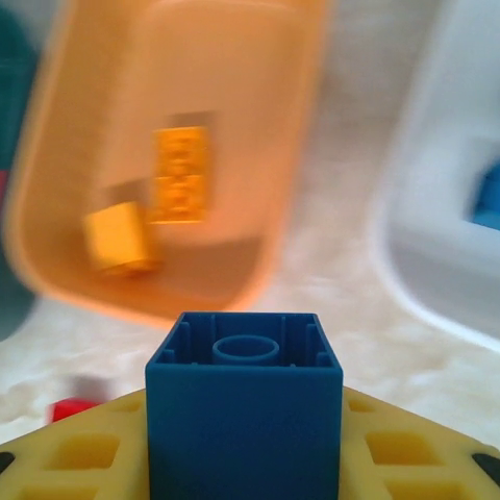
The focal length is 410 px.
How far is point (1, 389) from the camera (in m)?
0.308
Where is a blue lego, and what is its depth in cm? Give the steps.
Location: (245, 385)
Opposite edges: (147, 406), (341, 406)
Span in pixels = 341 − 147 = 194 px
Real span ≈ 3.1 cm
Depth = focal length × real span ÷ span in pixels = 410 × 3.1 ÷ 194 = 6.6 cm
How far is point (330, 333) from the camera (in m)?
0.264
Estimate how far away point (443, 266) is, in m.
0.252
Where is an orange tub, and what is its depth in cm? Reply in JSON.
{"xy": [133, 68], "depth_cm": 30.5}
